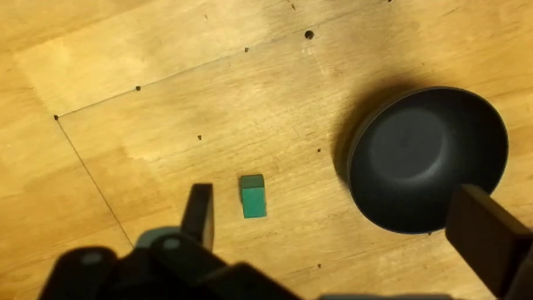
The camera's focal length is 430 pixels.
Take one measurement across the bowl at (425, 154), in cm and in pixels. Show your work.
True size: about 18.0 cm
Edge pixels: (358, 207), (495, 109)
Apparent size = sqrt((495 - 358)^2 + (207 - 109)^2) = 168 px
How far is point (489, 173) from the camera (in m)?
0.51
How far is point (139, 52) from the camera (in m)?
0.48
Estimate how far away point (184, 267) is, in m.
0.10
